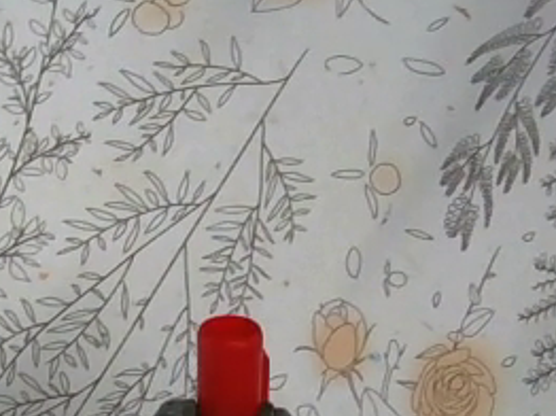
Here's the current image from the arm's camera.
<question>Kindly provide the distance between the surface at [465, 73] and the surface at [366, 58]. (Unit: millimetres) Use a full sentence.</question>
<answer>The 3D distance between the surface at [465, 73] and the surface at [366, 58] comes to 32 millimeters.</answer>
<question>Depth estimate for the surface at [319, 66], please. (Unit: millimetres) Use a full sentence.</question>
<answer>Measured from the camera, the surface at [319, 66] is 238 millimeters away.</answer>
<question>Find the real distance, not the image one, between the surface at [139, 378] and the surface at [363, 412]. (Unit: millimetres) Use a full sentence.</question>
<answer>Between the surface at [139, 378] and the surface at [363, 412], the distance is 64 millimeters.</answer>
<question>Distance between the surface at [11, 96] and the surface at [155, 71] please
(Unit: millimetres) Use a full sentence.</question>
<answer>The estimated distance from the surface at [155, 71] to the surface at [11, 96] is 38 millimeters.</answer>
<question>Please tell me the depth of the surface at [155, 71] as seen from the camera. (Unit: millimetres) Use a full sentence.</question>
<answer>The depth at the surface at [155, 71] is 223 millimeters.</answer>
